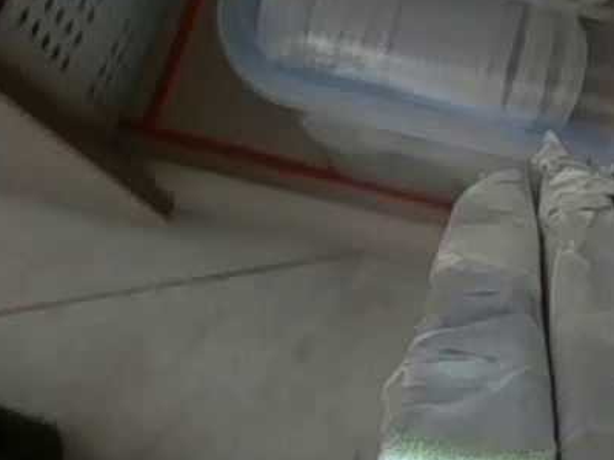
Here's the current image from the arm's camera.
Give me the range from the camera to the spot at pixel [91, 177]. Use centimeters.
61

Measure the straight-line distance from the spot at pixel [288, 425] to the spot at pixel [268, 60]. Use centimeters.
35

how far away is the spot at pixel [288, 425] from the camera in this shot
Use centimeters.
74

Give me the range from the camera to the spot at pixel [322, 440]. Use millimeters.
735

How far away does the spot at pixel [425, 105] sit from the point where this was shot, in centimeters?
46

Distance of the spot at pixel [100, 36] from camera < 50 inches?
Yes

